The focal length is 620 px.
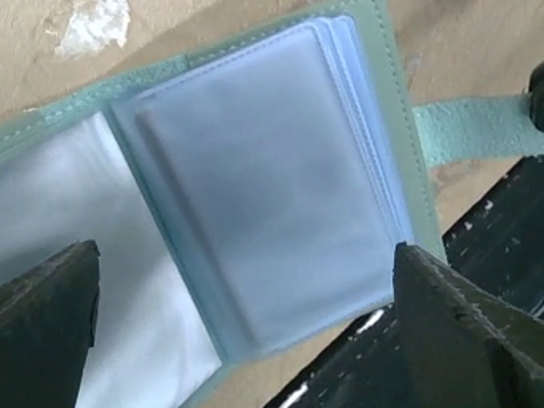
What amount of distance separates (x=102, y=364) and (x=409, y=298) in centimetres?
9.1

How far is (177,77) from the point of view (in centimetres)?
16.4

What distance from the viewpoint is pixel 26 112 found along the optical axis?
0.16m

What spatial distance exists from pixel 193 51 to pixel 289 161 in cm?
4.4

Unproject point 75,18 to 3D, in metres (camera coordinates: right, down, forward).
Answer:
(-0.052, -0.049, 0.162)

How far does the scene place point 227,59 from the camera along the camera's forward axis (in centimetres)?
16.3

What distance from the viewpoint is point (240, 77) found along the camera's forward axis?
0.16 metres

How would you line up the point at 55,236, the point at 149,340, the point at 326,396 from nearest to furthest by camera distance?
the point at 55,236 < the point at 149,340 < the point at 326,396

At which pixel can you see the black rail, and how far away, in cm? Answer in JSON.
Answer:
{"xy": [396, 405], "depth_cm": 25.5}

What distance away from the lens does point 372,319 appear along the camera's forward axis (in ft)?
0.79

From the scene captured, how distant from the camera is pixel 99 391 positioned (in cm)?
17.8

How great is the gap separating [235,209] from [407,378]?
0.12 metres

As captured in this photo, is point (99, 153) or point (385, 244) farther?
point (385, 244)

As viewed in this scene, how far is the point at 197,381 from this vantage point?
0.655ft

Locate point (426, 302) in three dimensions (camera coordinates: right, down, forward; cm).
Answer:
(2.9, 1.8, 12.0)

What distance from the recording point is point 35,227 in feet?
0.52

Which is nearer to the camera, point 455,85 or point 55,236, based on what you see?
point 55,236

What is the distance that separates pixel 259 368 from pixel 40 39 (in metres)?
0.13
